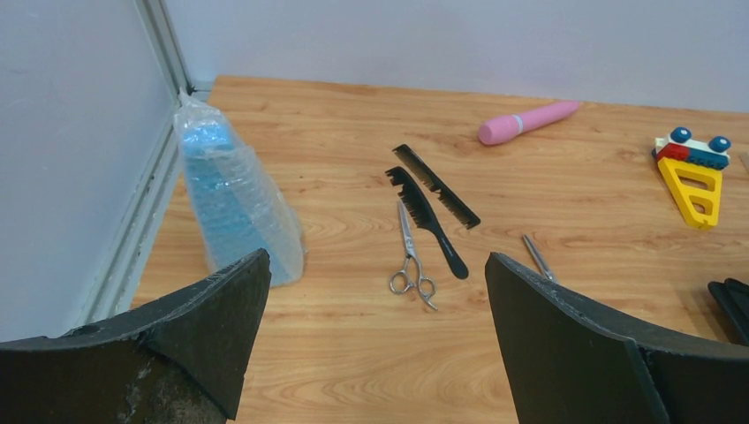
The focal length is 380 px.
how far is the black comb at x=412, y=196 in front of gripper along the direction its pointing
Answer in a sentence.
Looking down the gripper's axis, the fingertips are behind the black comb at x=412, y=196 by 296 mm.
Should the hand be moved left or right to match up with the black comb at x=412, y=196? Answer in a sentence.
To reach the black comb at x=412, y=196, the hand has to go right.
